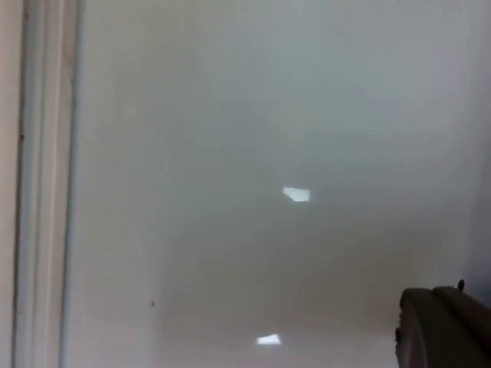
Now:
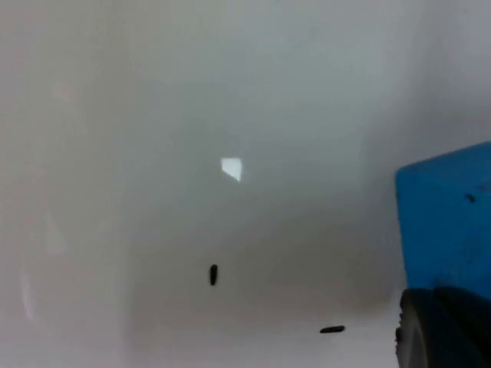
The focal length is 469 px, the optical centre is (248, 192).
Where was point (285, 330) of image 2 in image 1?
out of view
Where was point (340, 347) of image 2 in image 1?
out of view
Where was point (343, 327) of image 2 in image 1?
out of view
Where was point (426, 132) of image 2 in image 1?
out of view
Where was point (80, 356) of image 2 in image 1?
[344, 351]
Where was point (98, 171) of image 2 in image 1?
[378, 194]
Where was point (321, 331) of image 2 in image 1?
out of view
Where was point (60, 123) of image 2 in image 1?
[357, 152]
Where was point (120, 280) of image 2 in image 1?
[381, 288]
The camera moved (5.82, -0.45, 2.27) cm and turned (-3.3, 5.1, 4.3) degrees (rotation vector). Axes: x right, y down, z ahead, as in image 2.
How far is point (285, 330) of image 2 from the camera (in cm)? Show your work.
Match in image 1: out of view, so can't triangulate
Depth ≈ 13.3 cm
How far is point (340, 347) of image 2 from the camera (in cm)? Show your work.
Match in image 1: out of view, so can't triangulate
Depth ≈ 14.1 cm
